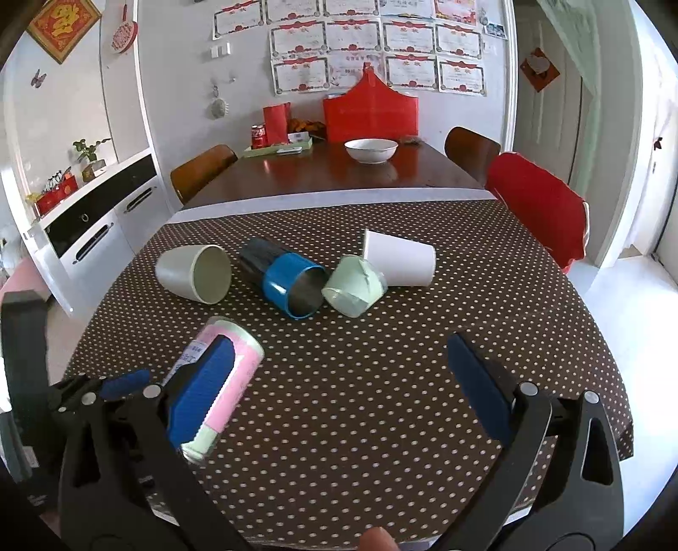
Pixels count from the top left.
the pale green cup at column 356, row 284, width
I need it in centimeters. 5.7
Does the white paper cup at column 406, row 262 fit in 9 cm of space side to side? Yes.
How far is the white paper cup at column 406, row 262 from where the picture was taken (centimeters)? 30.3
What depth would a depth sensor at the camera report for the white bowl at column 368, row 151 (centimeters)? 75.3
